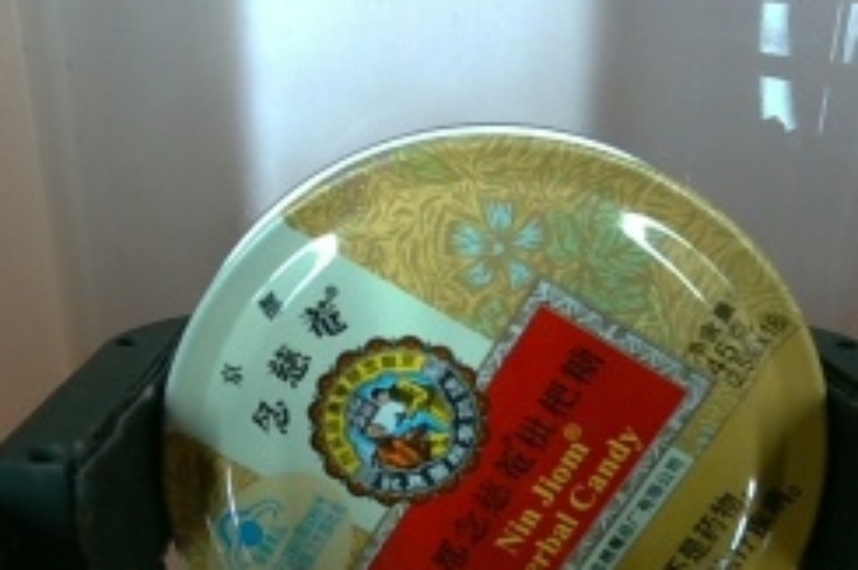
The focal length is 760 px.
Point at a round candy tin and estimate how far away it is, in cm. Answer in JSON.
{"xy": [495, 438], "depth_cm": 6.9}
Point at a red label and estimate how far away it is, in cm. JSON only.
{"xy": [474, 550], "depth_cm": 7.2}
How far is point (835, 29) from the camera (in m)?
0.121
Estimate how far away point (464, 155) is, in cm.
6.5
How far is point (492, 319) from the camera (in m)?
0.066
